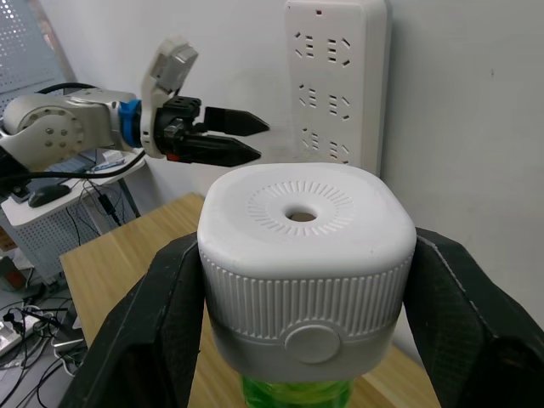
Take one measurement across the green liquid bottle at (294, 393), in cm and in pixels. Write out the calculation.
Physical size ≈ 3.3 cm
Opposite edges: (243, 391), (350, 396)
Size in pixels = √((350 - 243)² + (396 - 391)²) = 107 px
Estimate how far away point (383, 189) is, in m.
0.102
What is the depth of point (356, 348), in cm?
8.2
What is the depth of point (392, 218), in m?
0.086
